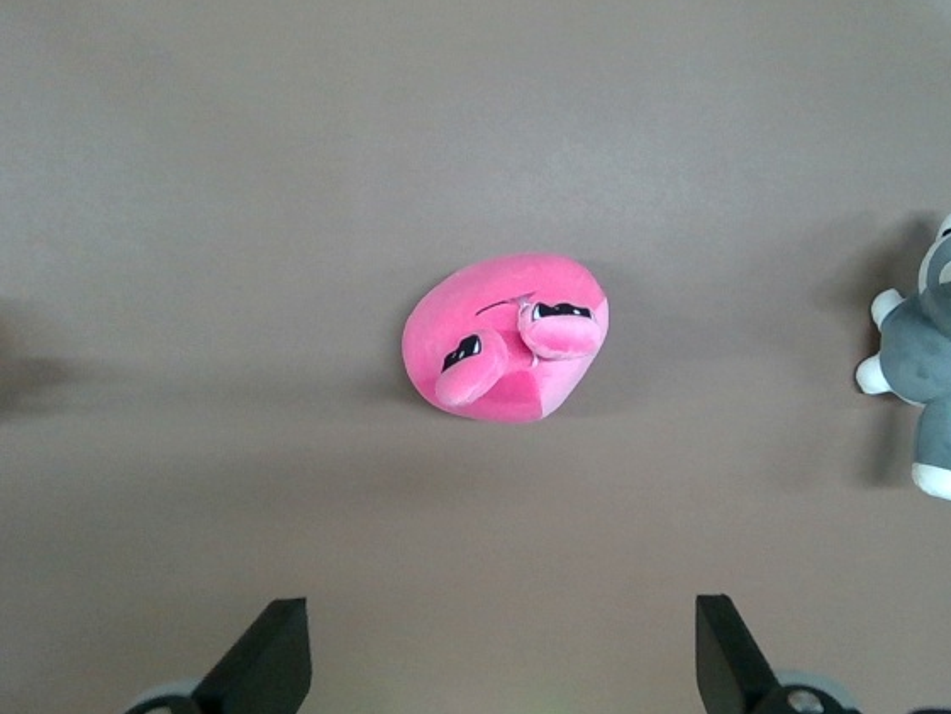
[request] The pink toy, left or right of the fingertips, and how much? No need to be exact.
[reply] Left 2 cm
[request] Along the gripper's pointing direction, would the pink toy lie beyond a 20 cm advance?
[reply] Yes
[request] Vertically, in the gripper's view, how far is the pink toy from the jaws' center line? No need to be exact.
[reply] Up 4 cm
